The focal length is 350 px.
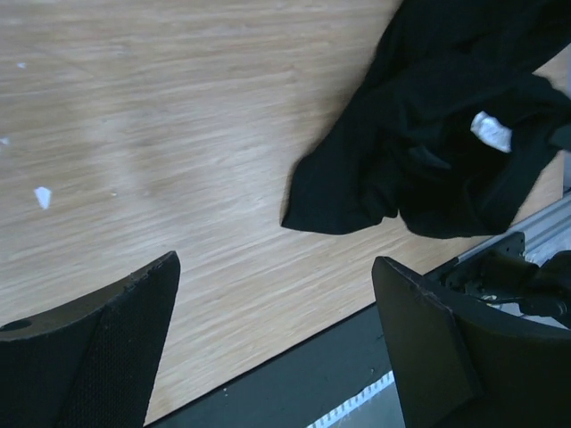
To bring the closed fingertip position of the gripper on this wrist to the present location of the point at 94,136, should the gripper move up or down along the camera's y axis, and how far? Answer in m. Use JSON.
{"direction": "up", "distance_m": 0.078}

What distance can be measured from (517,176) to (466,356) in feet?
0.91

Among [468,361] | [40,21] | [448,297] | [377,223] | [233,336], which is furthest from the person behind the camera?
[377,223]

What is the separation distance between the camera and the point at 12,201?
24.5 cm

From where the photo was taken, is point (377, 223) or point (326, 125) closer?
point (326, 125)

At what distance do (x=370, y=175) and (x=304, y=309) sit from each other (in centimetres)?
16.3

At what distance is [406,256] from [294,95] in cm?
25.3

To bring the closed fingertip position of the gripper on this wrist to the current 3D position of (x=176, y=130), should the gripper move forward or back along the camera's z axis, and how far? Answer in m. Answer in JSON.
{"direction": "forward", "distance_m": 0.142}

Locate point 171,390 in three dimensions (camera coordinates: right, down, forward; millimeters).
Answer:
(-108, 164, 327)

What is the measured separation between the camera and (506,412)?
0.217 ft

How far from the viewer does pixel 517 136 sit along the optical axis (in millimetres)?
296

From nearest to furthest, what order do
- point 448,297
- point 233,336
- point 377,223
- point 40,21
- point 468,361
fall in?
point 468,361 → point 448,297 → point 40,21 → point 233,336 → point 377,223

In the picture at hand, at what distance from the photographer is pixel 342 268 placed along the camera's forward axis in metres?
0.40

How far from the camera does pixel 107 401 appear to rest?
8.6 cm

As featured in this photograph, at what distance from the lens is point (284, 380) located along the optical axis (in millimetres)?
385

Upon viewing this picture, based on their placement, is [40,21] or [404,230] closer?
[40,21]

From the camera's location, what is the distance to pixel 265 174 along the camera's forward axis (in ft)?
1.11

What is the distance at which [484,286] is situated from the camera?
50.8 cm

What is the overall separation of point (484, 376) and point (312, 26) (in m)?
0.34

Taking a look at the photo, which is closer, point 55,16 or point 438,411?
point 438,411

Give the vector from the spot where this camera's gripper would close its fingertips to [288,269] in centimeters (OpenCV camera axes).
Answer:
(0.6, 3.8, 21.9)

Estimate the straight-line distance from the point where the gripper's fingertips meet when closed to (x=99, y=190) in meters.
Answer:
0.19

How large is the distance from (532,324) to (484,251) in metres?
0.51

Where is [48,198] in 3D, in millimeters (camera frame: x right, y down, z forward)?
(-175, -13, 255)

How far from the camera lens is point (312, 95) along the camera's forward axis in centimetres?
34.8

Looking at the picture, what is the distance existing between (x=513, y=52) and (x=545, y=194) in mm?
313

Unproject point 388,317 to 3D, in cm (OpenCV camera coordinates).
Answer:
(3.8, 3.8, 12.9)
